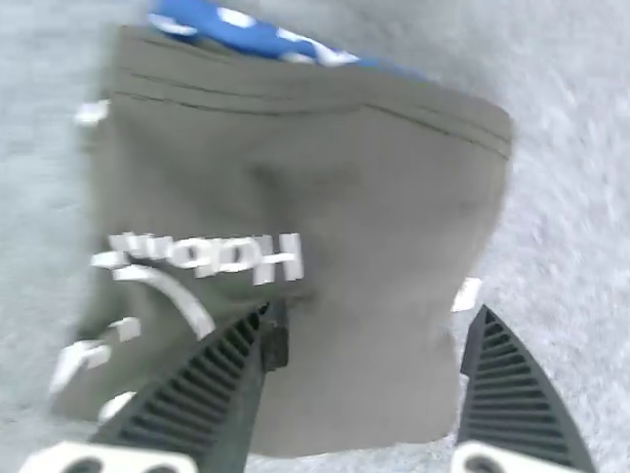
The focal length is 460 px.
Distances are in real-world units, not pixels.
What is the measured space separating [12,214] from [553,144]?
256mm

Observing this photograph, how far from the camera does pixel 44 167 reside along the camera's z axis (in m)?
0.201

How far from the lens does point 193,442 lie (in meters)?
0.083

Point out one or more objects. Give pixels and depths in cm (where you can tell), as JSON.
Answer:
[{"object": "blue shirt", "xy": [271, 35], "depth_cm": 18.1}, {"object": "dark shirt", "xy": [290, 193]}]

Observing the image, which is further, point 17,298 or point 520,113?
point 520,113

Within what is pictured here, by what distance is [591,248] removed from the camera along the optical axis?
24.6cm

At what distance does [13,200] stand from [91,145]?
0.041 meters

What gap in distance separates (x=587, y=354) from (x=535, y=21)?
178mm

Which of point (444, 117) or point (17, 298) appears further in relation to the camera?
point (17, 298)

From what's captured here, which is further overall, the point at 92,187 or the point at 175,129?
the point at 92,187

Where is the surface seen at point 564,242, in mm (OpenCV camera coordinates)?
(132, 3, 243)

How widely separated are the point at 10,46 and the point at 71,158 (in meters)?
0.050

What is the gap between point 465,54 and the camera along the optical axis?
220 millimetres

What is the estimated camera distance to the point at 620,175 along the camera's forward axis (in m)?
0.242

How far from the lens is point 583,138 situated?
236 millimetres

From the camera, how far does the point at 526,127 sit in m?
0.231

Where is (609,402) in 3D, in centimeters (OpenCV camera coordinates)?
(16.8, 9.5, 26.2)

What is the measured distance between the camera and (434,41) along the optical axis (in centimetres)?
21.6
